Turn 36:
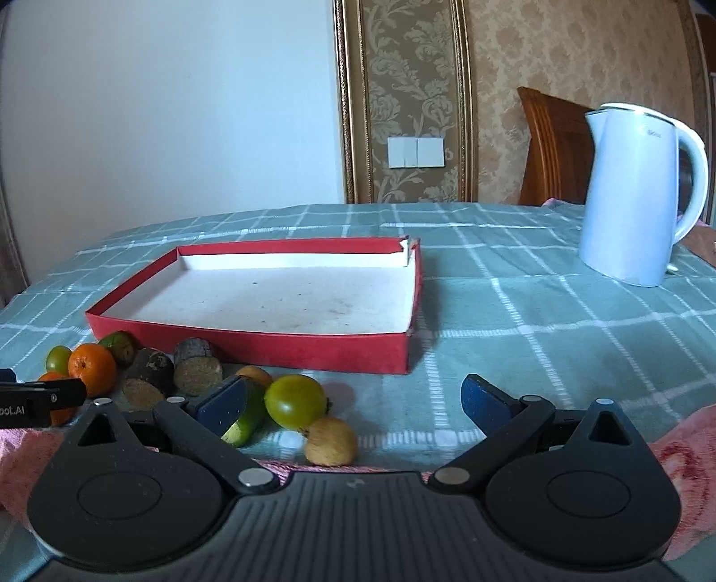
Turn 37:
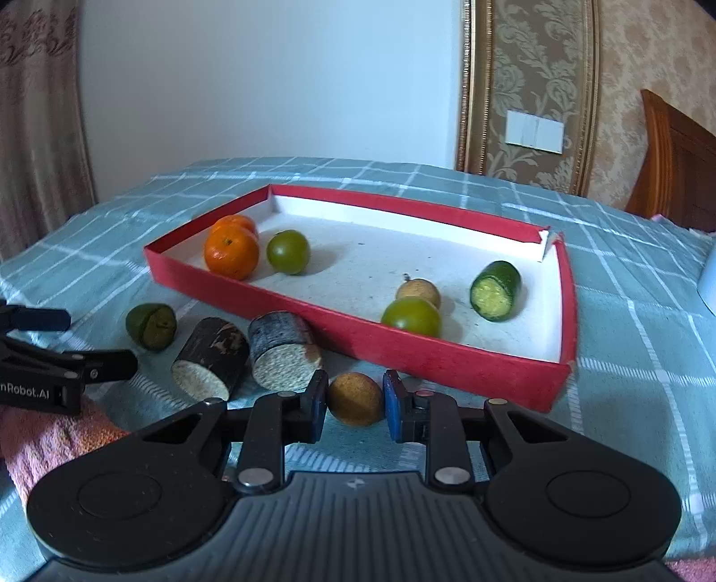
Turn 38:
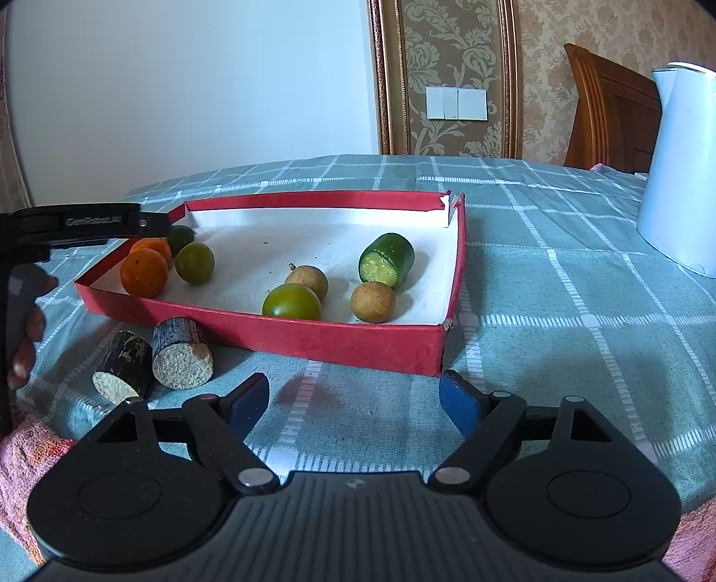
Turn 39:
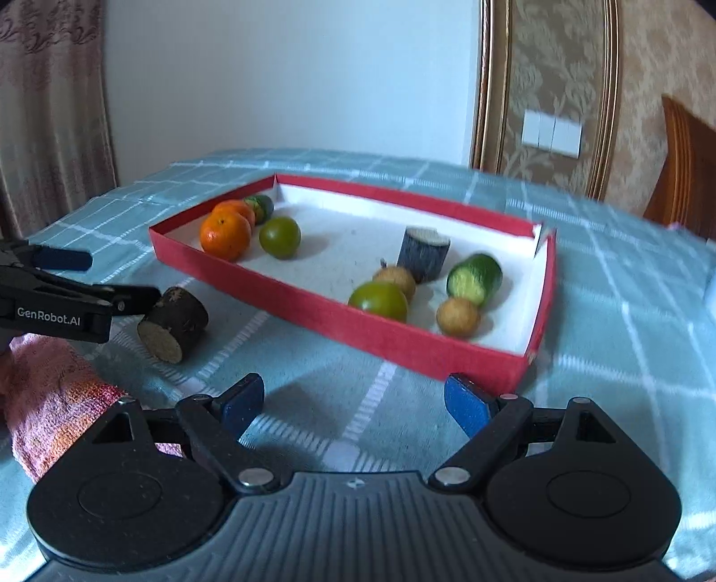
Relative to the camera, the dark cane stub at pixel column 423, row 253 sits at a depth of 9.2 inches.
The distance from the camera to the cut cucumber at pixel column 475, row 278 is 8.1 inches.
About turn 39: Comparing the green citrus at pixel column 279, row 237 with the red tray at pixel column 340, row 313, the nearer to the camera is the red tray.
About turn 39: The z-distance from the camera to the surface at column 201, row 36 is 27.6 inches.
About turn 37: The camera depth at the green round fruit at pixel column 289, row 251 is 9.6 inches.
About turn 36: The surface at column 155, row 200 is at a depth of 33.4 inches.
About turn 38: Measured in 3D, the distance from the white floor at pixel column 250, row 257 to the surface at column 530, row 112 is 37.9 inches.
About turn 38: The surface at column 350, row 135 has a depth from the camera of 32.9 inches.
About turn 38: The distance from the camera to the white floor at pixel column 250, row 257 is 11.3 inches.
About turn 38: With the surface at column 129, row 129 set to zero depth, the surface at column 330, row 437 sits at -23.0 inches.
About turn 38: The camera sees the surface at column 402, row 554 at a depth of 1.5 inches.
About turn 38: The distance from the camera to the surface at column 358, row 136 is 33.1 inches.
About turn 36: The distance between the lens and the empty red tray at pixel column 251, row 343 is 8.7 inches.
